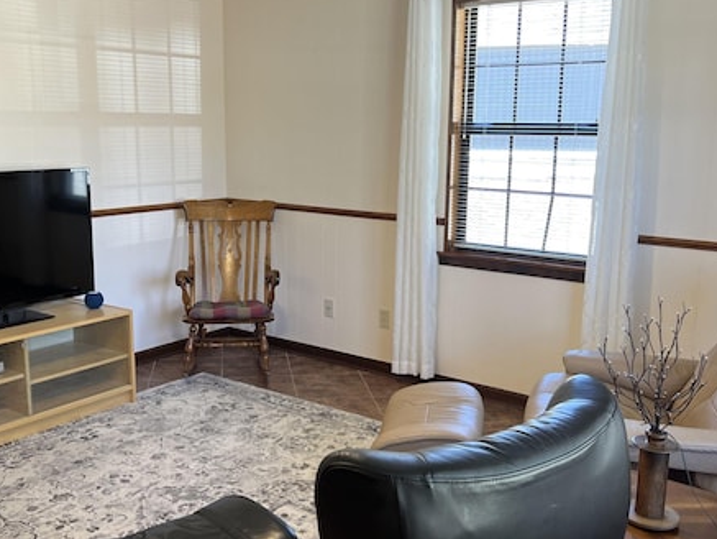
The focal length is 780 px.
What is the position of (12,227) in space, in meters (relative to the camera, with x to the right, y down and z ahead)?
(-1.74, -0.21, 3.85)

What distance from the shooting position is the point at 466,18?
14.3ft

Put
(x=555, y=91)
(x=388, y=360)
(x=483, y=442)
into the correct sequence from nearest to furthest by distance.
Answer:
1. (x=483, y=442)
2. (x=555, y=91)
3. (x=388, y=360)

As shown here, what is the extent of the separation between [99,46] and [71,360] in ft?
6.08

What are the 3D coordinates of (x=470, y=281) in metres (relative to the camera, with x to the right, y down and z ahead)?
(0.64, 0.07, 4.51)

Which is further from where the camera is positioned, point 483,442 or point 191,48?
point 191,48

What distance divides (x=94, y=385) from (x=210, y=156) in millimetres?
1877

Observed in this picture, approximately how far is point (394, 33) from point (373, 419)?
7.32ft

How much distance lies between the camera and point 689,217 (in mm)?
3758

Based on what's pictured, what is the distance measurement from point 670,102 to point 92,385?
3305mm

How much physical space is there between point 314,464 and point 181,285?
5.55ft

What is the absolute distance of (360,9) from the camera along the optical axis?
470 centimetres

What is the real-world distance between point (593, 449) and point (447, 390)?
1913 millimetres

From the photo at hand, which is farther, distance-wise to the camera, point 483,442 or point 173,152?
point 173,152

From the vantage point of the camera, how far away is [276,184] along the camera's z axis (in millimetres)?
5284

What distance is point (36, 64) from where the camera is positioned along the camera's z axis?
4.23 metres

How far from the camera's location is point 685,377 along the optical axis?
315cm

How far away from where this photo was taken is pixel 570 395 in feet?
4.69

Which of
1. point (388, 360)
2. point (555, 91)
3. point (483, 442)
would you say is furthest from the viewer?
point (388, 360)

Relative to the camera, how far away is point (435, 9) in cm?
431

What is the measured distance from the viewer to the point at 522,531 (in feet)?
3.74

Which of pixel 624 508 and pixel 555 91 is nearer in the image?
pixel 624 508

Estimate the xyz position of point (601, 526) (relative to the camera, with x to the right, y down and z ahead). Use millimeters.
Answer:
(392, 415, 1265)
